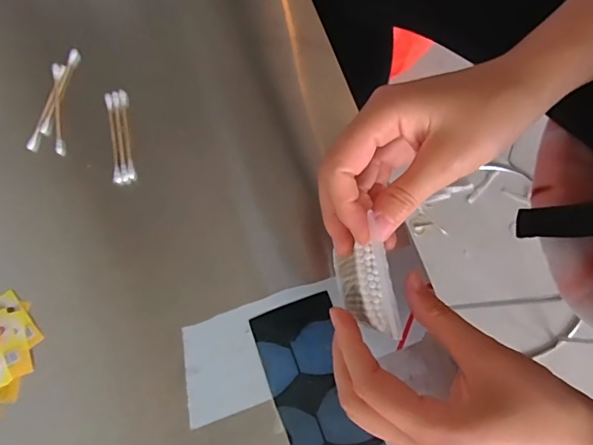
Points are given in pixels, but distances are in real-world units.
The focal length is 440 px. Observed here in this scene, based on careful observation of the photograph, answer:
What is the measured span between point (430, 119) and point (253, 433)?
238mm

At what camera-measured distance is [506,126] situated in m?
0.224

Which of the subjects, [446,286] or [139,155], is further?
[446,286]

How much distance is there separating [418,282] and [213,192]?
1.415 ft

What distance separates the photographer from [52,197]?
0.561m

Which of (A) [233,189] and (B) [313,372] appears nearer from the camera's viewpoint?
(B) [313,372]

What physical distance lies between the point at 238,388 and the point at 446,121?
0.220 meters

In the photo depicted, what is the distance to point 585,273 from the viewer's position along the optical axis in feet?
1.181

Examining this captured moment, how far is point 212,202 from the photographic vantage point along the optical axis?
2.073ft

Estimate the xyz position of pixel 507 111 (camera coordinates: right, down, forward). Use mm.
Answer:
(104, -55, 220)

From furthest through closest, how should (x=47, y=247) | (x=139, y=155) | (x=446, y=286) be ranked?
(x=446, y=286) → (x=139, y=155) → (x=47, y=247)

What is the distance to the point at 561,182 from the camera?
372 millimetres

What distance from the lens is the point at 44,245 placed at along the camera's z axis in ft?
1.749

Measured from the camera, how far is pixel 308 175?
65.2 centimetres

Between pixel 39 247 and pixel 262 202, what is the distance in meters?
0.289

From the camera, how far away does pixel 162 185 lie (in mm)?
611

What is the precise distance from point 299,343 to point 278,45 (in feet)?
1.384

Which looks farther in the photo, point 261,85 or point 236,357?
point 261,85

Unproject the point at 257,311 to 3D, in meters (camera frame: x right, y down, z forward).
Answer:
(-0.028, 0.064, 0.319)

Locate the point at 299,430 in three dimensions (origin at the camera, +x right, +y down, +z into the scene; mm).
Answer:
(2, 143, 304)

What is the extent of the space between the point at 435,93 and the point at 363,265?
9.7cm

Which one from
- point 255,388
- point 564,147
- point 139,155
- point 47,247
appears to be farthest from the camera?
point 139,155

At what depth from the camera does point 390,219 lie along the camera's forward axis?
242 millimetres
